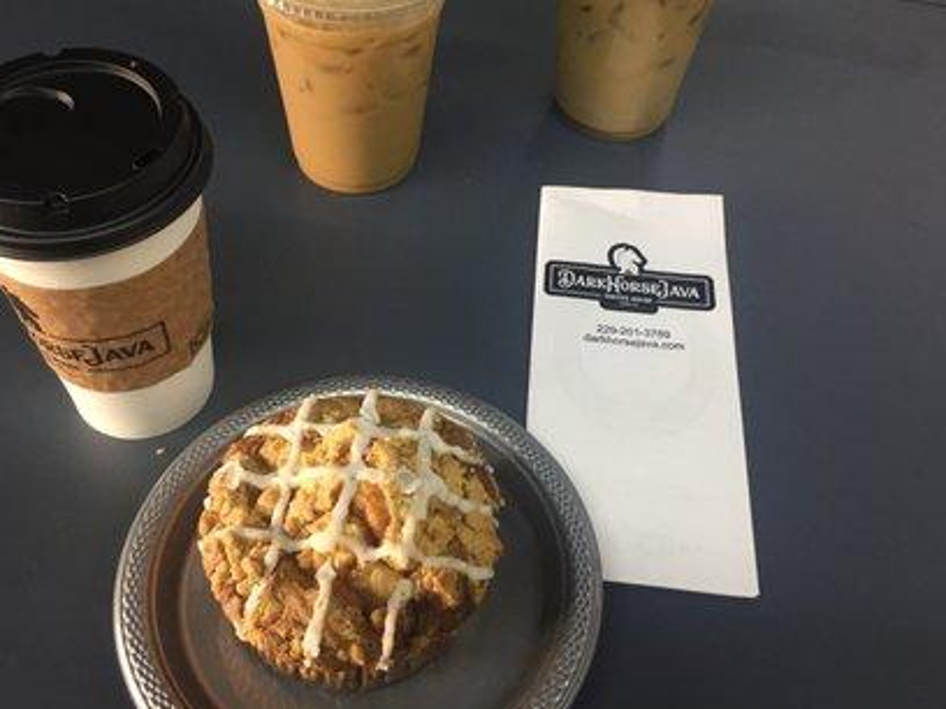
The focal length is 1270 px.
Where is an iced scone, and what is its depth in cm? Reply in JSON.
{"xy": [351, 536], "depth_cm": 43.5}
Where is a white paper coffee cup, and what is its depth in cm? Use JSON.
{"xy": [91, 225], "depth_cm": 41.2}
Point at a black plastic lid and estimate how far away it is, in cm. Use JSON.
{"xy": [68, 156], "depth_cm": 41.9}
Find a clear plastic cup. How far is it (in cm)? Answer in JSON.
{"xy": [351, 28], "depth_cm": 52.4}
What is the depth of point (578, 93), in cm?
64.7
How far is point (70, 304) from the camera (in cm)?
44.2
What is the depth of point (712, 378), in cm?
55.0
